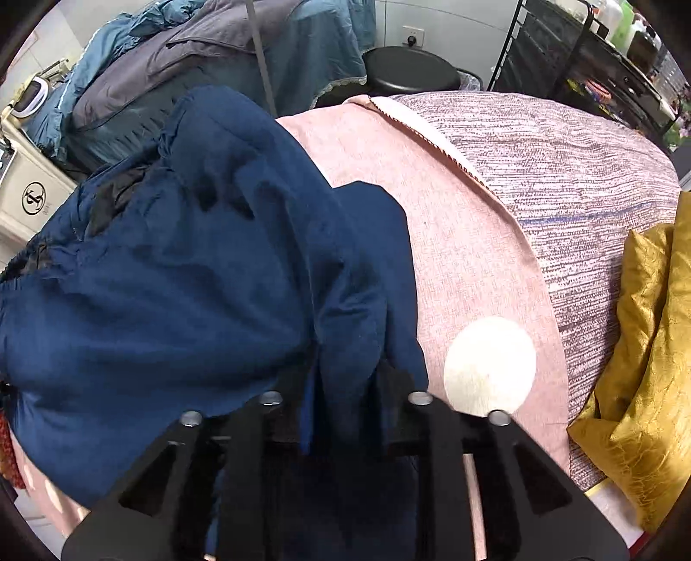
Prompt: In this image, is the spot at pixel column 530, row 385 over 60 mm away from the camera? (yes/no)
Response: Yes

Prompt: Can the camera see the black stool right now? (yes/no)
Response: Yes

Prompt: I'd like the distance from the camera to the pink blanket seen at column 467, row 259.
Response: 166 mm

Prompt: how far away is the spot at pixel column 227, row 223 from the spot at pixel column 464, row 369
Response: 175 mm

